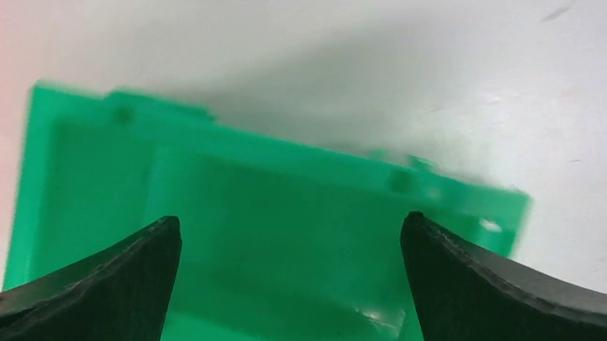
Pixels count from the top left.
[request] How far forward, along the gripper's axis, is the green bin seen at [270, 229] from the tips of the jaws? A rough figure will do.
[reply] Roughly 3 centimetres.
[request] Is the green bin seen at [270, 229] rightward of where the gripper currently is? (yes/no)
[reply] no
